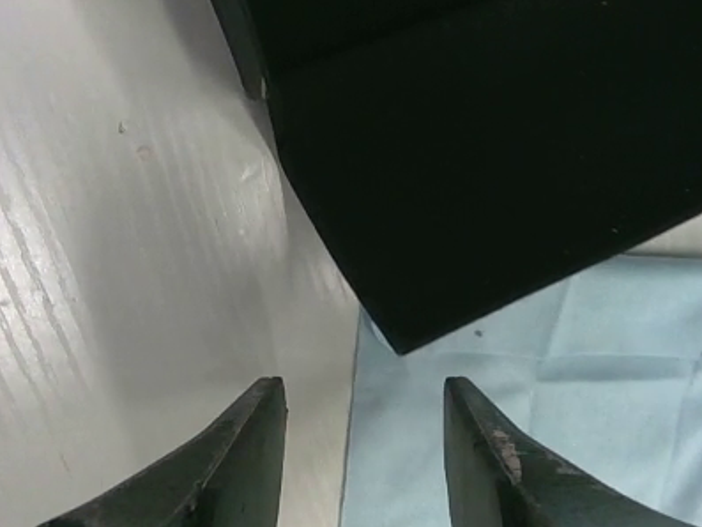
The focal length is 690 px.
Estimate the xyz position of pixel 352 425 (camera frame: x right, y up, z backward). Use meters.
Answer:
(0.000, -0.039, -0.163)

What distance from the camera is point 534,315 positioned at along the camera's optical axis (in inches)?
6.76

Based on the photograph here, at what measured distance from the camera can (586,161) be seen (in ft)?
0.443

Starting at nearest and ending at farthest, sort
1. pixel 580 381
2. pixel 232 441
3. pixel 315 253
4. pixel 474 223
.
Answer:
pixel 232 441, pixel 474 223, pixel 315 253, pixel 580 381

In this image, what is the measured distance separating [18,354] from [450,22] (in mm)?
109

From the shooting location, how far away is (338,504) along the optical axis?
16.6 cm

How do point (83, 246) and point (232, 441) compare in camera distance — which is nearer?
point (232, 441)

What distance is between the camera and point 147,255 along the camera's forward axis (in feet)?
0.469

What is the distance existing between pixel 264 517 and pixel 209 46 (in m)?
0.090

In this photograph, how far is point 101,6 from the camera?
133mm

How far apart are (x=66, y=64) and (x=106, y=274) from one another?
41 millimetres

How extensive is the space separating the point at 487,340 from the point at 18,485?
0.110 m

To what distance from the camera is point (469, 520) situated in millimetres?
107

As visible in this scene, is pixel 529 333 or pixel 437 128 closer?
pixel 437 128

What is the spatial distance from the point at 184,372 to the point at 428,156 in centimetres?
6.9

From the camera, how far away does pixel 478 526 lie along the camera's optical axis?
0.097 metres

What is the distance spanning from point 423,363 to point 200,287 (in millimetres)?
56

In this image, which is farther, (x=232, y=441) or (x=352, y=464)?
(x=352, y=464)

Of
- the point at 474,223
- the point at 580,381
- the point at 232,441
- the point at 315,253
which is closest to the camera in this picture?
the point at 232,441

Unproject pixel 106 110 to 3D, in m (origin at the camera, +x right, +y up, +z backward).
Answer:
(-0.047, 0.029, -0.136)

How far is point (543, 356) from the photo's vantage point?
175 mm

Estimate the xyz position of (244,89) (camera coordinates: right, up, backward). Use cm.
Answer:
(-2.1, 3.5, -14.2)

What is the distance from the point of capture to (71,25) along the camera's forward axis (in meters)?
0.132
